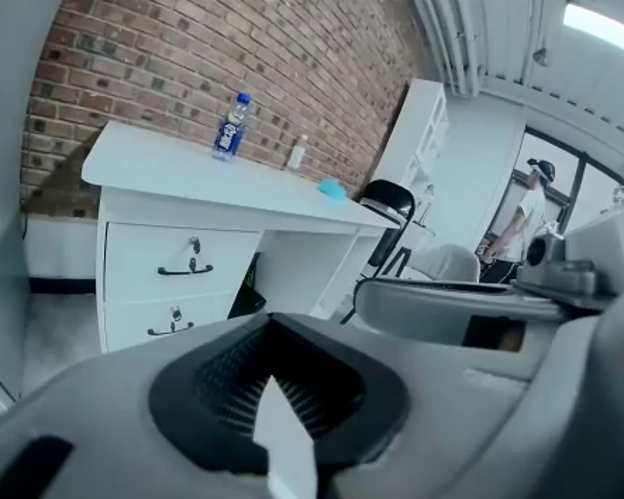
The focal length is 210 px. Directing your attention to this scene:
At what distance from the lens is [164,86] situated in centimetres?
46.1

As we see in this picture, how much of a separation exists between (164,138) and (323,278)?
32.17 inches

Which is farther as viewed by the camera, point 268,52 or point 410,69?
point 410,69

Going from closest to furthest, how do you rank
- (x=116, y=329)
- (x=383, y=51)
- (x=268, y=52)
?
(x=116, y=329) < (x=268, y=52) < (x=383, y=51)

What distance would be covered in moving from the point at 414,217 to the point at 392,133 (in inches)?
32.87

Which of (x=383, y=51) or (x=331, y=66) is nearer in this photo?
(x=331, y=66)

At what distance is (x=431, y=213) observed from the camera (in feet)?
8.164

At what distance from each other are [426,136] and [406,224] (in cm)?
75.4

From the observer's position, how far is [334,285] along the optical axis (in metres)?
1.240

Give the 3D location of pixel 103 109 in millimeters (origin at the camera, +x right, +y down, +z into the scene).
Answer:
(-629, -421, 363)

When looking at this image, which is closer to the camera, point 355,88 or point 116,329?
point 116,329

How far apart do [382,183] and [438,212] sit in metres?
1.280

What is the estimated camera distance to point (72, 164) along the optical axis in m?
0.374

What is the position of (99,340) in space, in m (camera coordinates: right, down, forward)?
(-0.735, 0.374, 0.518)

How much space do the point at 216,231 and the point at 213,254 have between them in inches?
2.10

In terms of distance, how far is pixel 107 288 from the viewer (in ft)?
0.856

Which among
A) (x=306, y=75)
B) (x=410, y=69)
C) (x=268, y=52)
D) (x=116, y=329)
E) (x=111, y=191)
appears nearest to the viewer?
(x=111, y=191)

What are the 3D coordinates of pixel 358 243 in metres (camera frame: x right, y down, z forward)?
(0.244, -0.031, 1.138)

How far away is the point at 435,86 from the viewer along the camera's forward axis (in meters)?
1.347

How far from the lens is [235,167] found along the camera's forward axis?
0.555 metres

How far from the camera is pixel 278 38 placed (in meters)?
0.621

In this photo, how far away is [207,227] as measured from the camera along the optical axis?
0.348 meters

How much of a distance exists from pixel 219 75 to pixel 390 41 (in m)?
1.338
